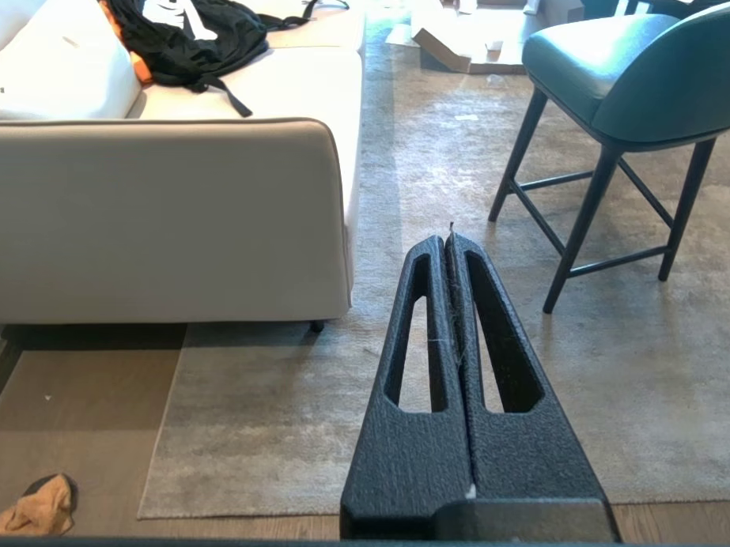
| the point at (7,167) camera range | 33.6 inches |
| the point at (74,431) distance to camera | 47.7 inches |
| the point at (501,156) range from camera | 69.2 inches |
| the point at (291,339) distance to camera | 52.2 inches |
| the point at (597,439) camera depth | 44.3 inches |
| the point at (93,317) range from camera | 46.8 inches |
